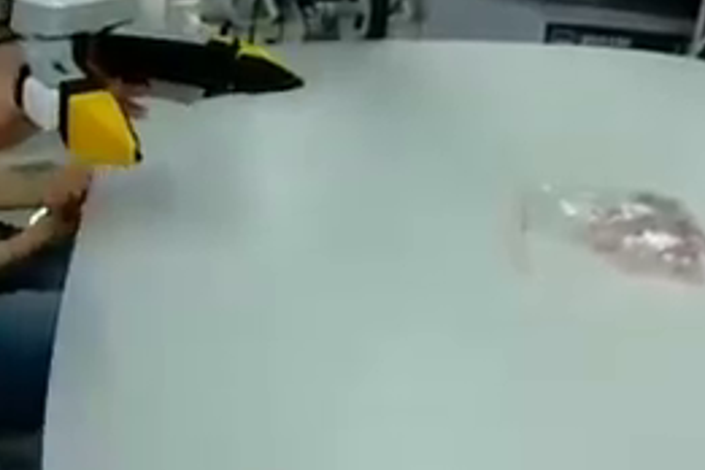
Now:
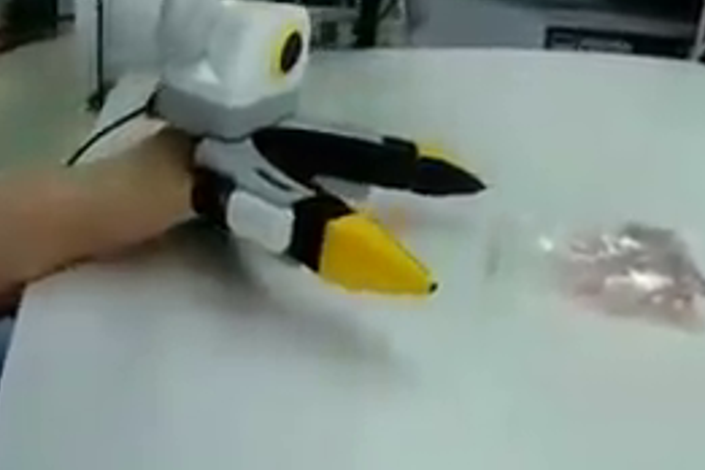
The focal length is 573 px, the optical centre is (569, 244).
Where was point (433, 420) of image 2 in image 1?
[476, 350]
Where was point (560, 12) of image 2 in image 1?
[560, 8]
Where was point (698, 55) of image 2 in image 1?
[696, 51]
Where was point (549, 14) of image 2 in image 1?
[549, 10]
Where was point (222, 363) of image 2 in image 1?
[278, 305]
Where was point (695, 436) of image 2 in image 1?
out of view
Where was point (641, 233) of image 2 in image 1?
[651, 202]
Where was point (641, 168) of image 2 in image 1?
[647, 151]
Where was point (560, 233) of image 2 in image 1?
[576, 203]
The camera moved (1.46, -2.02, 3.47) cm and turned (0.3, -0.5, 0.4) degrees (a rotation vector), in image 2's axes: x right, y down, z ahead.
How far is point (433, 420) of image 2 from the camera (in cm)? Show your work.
In image 1: (476, 350)
Lens distortion: too large to triangulate
Depth by eye ≈ 21.2 cm
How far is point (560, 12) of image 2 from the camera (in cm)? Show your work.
In image 1: (560, 8)
Lens distortion: too large to triangulate
Depth by eye ≈ 249.4 cm
